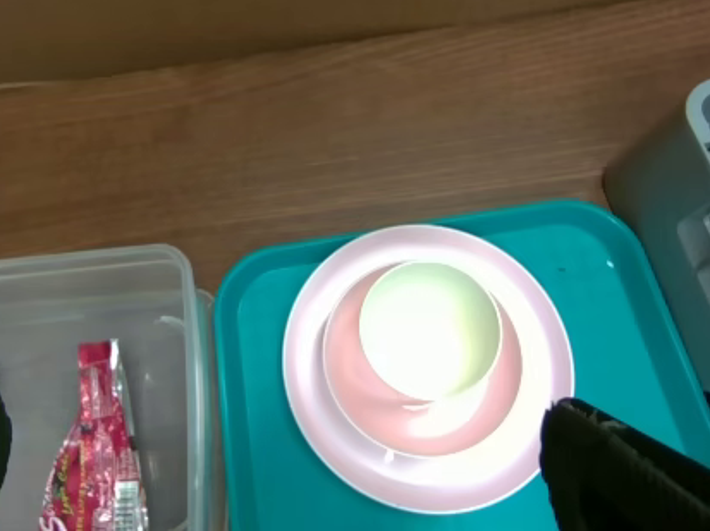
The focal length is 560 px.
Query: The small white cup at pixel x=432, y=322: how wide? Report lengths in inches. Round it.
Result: 3 in
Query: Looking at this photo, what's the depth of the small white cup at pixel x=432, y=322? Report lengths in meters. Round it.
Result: 0.30 m
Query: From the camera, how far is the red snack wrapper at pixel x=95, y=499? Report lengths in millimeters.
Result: 358 mm
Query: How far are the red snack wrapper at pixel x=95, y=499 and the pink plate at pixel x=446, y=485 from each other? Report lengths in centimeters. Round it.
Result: 22 cm
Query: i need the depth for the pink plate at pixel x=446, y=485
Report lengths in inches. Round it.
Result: 13 in
